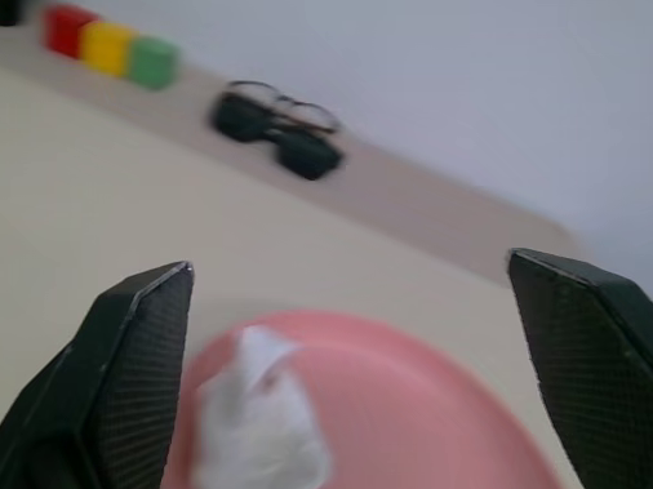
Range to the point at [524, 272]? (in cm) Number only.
10
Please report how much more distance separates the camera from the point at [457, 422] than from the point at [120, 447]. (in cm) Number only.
23
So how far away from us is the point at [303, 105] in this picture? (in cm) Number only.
63
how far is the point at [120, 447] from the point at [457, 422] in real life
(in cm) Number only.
27
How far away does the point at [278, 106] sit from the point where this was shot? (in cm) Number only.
63
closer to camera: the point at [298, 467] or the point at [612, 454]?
point at [612, 454]
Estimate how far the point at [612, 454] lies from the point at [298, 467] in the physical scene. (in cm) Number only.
18
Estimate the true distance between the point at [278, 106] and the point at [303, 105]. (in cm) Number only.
3
